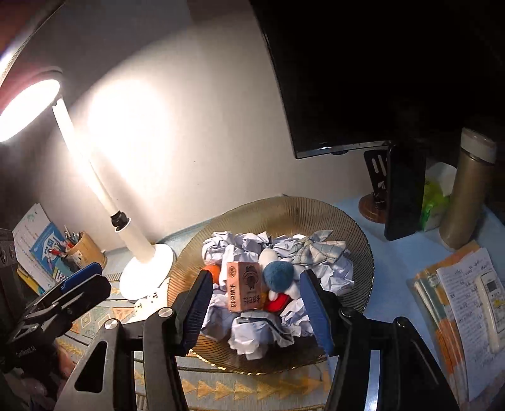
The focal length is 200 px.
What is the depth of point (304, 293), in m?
0.107
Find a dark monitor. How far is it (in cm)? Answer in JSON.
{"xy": [371, 87], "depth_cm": 15.7}
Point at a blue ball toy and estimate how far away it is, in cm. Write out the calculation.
Position in the image: (277, 273)
Edges: (276, 292), (279, 260)
Apparent span = sqrt((279 - 276)^2 + (292 - 260)^2) = 32 px
Actual span: about 3.6 cm
Depth = focal length * actual span / apparent span = 200 * 3.6 / 32 = 22.5 cm
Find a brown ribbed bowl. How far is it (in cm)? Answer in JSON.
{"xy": [277, 216], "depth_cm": 33.8}
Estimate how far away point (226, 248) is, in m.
0.267
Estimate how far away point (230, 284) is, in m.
0.210
